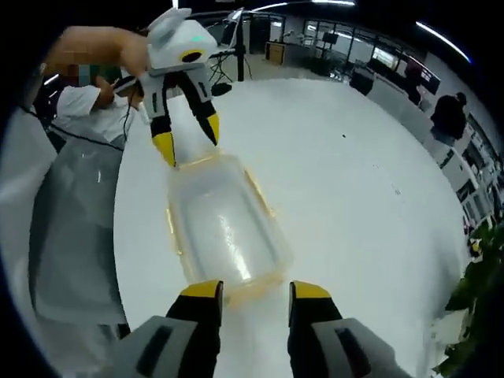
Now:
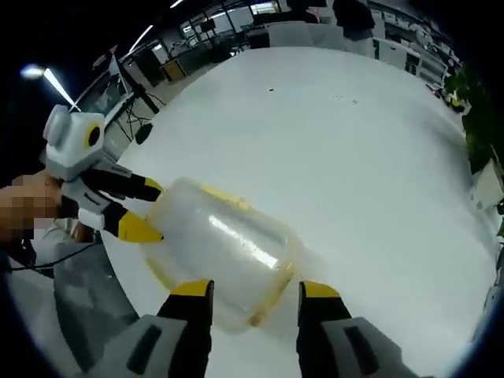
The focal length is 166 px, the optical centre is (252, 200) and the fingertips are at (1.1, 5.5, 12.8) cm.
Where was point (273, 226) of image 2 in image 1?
[279, 243]
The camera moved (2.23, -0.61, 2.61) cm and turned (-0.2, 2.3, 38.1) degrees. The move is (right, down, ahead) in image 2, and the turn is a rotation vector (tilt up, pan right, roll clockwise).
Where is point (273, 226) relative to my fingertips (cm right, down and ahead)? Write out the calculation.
Same point in image 1: (279, 243)
Lens distortion: too large to triangulate
Depth by eye ≈ 21.3 cm
Right of the camera = (x − centre x) × depth ÷ focal length = (273 − 252) × 21.3 ÷ 166 = 2.7 cm
Down from the camera = (y − centre y) × depth ÷ focal length = (226 − 200) × 21.3 ÷ 166 = 3.3 cm
Offset = (right, down, depth) − fingertips = (2.7, 3.3, 21.3) − (1.1, 5.5, 12.8) = (1.6, -2.2, 8.5) cm
Would closing now pinch that exact spot? no
